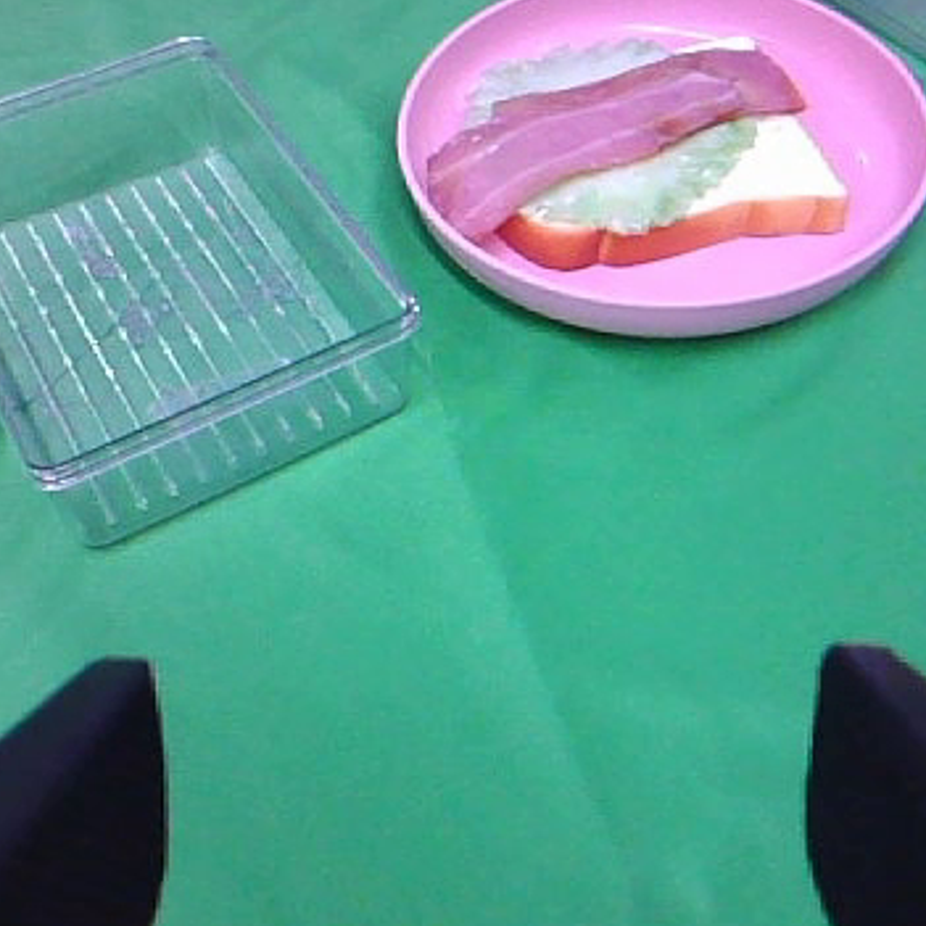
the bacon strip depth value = 51 centimetres.
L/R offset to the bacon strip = Right: 3 centimetres.
